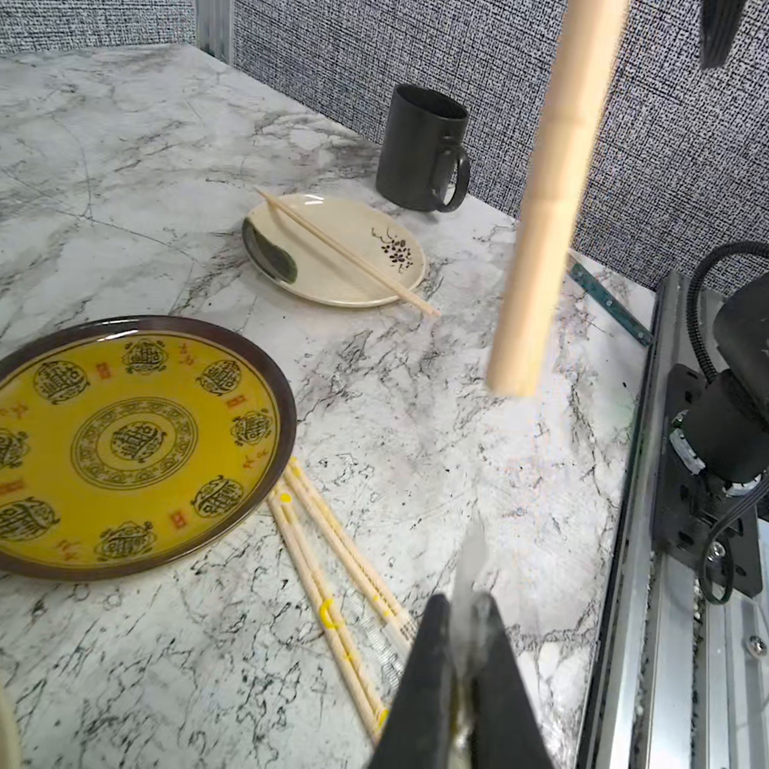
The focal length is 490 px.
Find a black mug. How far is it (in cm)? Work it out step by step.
Pixel: (419, 148)
Edge pixels: (416, 211), (439, 93)
Apparent size = sqrt((439 - 416)**2 + (211 - 93)**2) = 120 px
Actual size ~ 12.2 cm
Distance from the camera = focal length * actual size / apparent size = 490 * 12.2 / 120 = 49.8 cm
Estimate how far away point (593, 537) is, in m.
0.297
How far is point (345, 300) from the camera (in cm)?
37.3
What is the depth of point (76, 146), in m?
0.408
